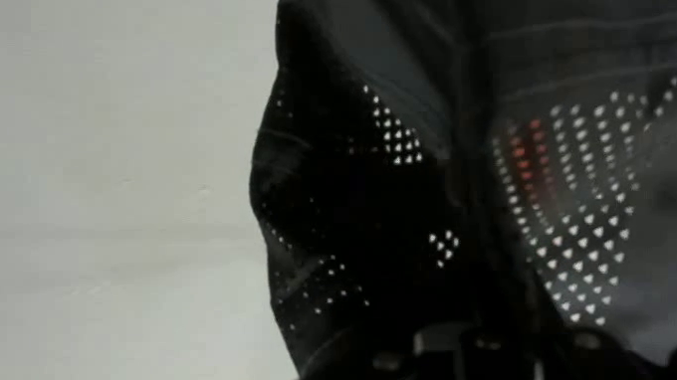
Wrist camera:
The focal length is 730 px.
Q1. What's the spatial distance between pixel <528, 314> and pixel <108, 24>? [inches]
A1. ~29.6 in

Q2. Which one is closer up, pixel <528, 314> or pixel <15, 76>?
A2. Pixel <528, 314> is closer to the camera.

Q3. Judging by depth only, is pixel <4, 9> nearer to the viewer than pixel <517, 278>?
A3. no

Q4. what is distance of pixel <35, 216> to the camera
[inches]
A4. The depth is 31.6 in.

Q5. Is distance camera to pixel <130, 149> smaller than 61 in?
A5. yes

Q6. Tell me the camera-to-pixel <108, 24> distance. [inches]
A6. 31.9 in, roughly.

